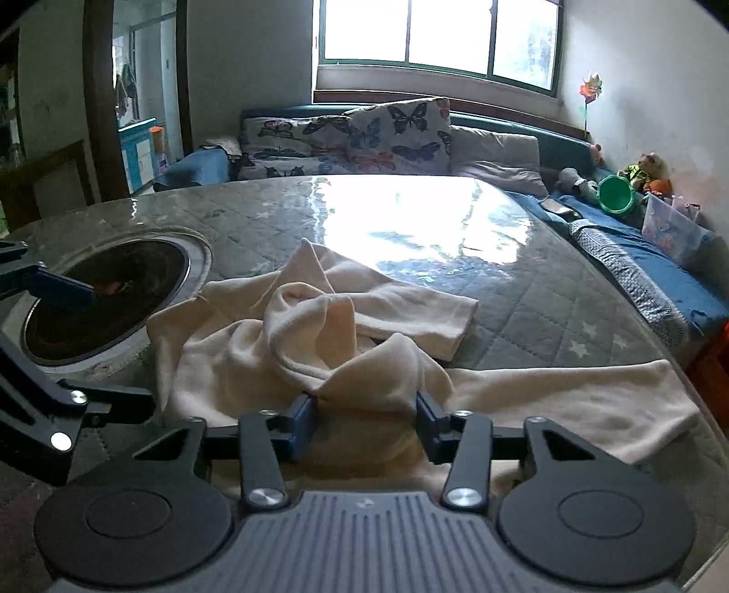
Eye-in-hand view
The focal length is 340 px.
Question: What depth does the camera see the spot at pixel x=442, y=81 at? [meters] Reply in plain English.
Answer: The distance between the lens and the spot at pixel x=442, y=81 is 2.09 metres.

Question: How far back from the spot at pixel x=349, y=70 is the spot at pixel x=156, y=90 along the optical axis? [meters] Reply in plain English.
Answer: The offset in depth of the spot at pixel x=156, y=90 relative to the spot at pixel x=349, y=70 is 0.85 metres.

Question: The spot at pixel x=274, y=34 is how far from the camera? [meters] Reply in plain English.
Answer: The spot at pixel x=274, y=34 is at a depth of 1.41 metres.

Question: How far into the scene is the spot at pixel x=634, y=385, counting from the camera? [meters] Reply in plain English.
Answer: In this image, the depth of the spot at pixel x=634, y=385 is roughly 0.21 metres.

